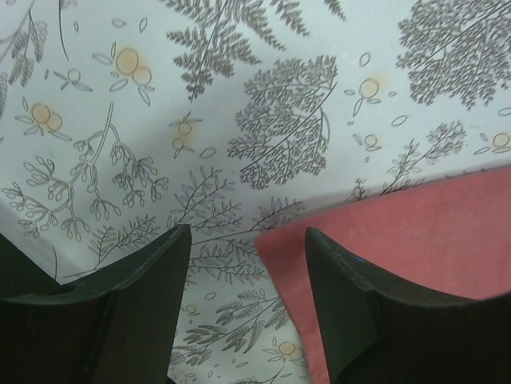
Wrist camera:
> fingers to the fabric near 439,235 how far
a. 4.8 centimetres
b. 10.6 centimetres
b. 10.6 centimetres
